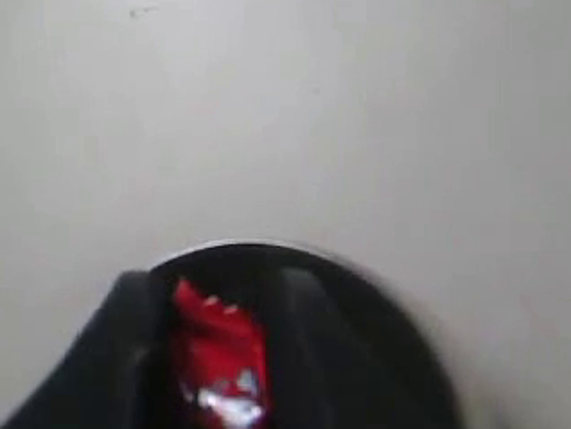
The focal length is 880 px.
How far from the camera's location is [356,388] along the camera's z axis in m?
0.089

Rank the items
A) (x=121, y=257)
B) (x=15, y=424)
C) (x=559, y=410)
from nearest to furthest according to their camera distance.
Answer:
1. (x=15, y=424)
2. (x=559, y=410)
3. (x=121, y=257)

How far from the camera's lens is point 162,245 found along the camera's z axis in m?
0.229

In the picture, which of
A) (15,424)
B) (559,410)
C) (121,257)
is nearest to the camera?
(15,424)

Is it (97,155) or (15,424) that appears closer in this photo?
(15,424)

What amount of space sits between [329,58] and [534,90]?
0.168 ft

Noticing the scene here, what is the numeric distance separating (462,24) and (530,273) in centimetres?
6.4

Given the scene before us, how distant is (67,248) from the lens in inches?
9.25

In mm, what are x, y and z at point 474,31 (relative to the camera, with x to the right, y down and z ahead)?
(48, -46, 224)

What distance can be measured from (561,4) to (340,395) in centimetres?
16.3

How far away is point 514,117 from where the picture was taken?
8.57 inches

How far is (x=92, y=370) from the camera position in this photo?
90 mm

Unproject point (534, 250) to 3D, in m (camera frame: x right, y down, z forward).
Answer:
(0.056, 0.008, 0.210)

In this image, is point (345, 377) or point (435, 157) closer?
point (345, 377)

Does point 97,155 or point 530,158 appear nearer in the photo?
point 530,158

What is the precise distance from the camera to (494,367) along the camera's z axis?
207 millimetres

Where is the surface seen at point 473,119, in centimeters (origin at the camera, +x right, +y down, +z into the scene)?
(4.6, -2.3, 22.0)

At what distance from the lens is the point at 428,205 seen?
0.218 m

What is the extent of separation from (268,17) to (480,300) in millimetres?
92

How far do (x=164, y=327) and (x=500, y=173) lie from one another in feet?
0.431

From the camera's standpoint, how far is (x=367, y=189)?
22.1cm

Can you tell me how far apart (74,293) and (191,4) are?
85mm

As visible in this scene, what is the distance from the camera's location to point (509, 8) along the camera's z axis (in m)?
0.224
